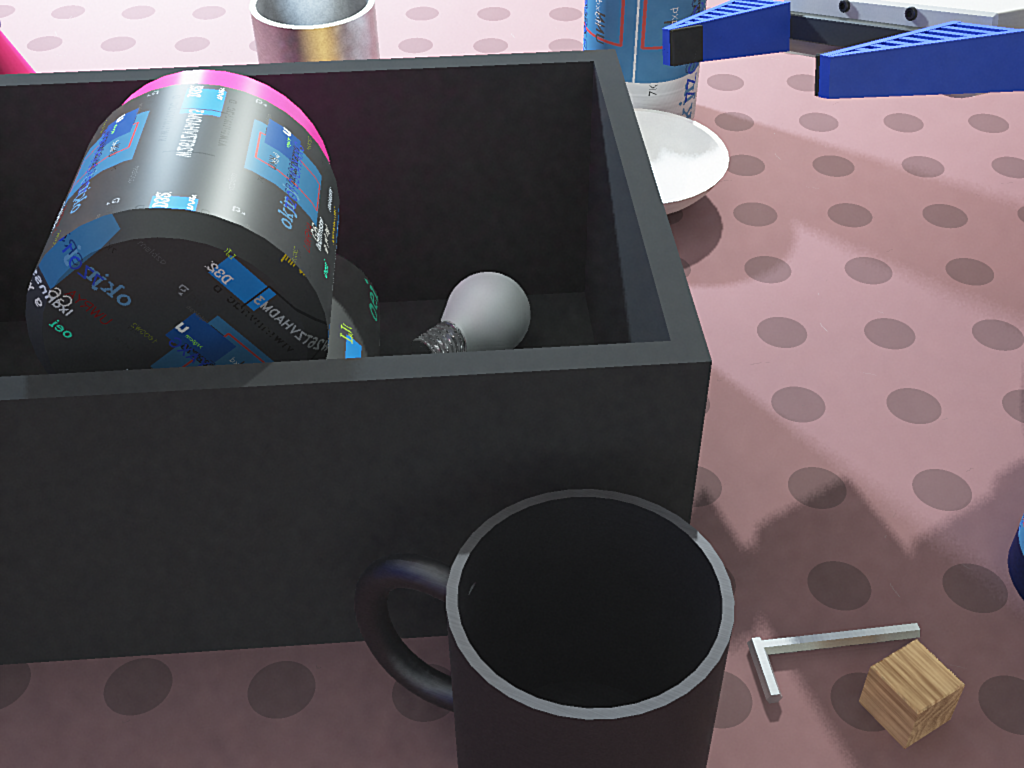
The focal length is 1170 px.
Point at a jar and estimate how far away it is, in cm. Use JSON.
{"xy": [191, 235], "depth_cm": 32.7}
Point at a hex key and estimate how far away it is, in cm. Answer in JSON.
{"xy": [817, 643], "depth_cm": 40.0}
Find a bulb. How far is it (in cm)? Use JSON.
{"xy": [479, 317], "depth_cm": 49.1}
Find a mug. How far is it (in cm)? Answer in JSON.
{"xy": [568, 634], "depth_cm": 37.2}
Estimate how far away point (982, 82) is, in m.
0.378
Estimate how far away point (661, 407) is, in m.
0.344
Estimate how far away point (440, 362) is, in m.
0.334
